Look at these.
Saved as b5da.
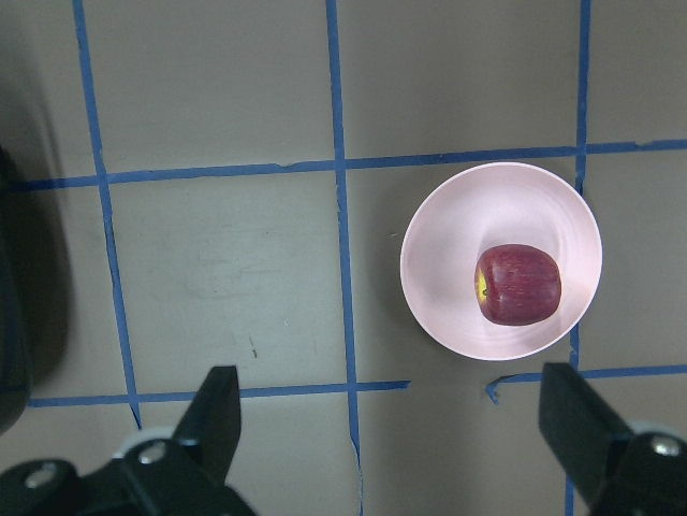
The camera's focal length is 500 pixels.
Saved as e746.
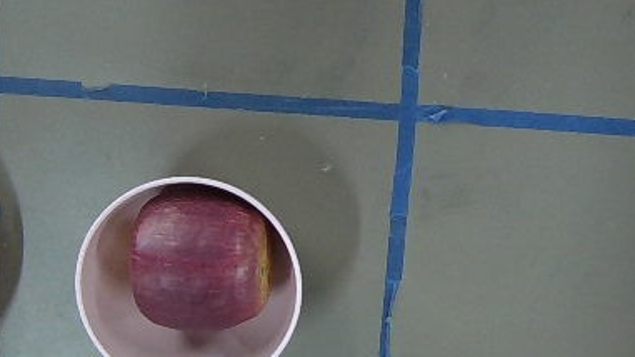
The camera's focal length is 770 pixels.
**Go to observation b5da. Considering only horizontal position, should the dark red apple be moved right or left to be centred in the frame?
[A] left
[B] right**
A

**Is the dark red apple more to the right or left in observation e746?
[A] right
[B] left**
B

